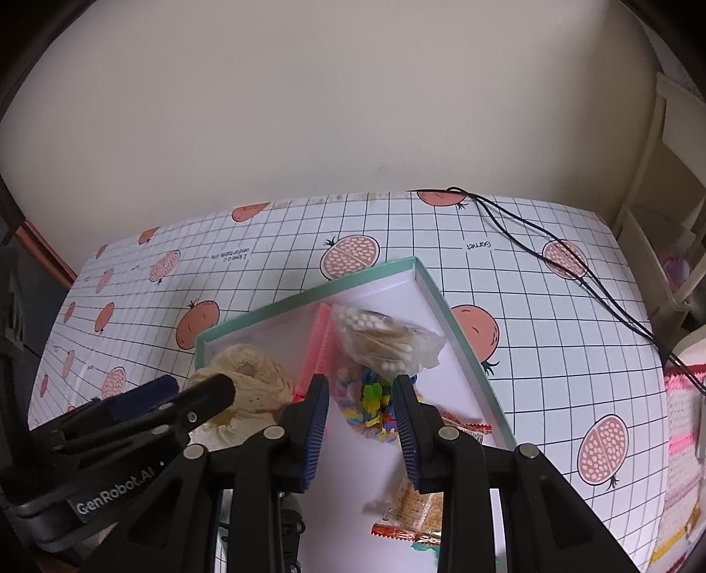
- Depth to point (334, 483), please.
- 17.6 centimetres
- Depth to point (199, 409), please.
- 10.7 centimetres
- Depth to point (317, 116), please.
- 31.2 centimetres
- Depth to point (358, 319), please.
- 18.1 centimetres
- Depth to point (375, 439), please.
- 19.1 centimetres
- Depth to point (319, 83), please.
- 26.9 centimetres
